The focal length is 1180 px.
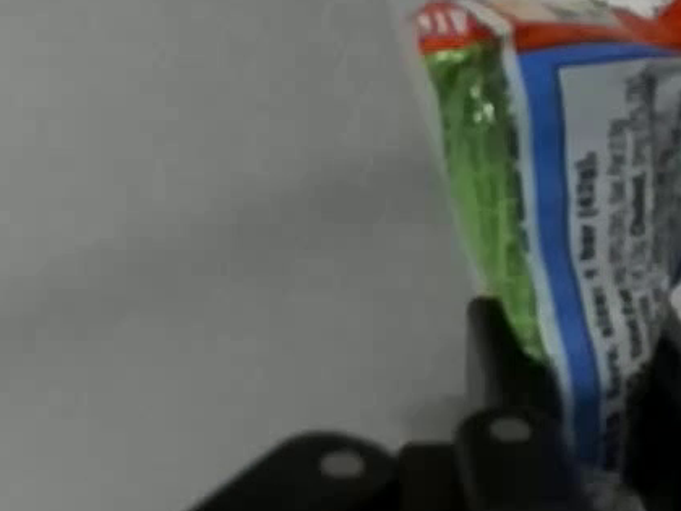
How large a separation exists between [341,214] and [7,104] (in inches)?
3.06

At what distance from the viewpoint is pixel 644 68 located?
135mm

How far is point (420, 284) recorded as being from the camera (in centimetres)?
27.7

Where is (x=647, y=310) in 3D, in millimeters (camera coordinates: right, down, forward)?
(38, 7, 144)

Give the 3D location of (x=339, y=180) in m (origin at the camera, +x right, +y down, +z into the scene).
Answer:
(0.000, -0.017, 0.268)

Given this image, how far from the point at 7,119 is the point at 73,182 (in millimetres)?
20

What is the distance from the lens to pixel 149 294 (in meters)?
0.277

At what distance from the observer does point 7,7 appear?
0.832 ft

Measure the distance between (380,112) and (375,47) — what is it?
0.047ft

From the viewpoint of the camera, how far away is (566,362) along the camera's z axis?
0.144 metres

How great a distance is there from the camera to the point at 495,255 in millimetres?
146

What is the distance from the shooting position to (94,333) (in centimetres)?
28.0

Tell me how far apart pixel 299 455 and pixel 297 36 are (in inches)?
5.94

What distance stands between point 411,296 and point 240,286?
0.131 ft

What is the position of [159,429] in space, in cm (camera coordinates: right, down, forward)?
(-4.4, 4.2, 28.9)

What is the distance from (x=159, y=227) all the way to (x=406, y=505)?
0.160 m

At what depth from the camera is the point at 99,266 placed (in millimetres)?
274

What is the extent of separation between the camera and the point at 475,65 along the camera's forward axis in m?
0.140
